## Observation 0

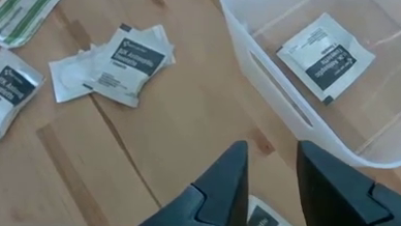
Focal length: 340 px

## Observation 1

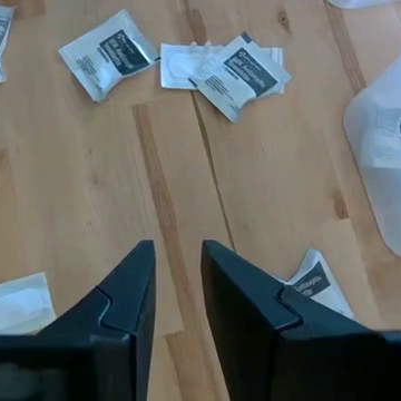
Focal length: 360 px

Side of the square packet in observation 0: right.
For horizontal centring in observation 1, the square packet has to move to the right.
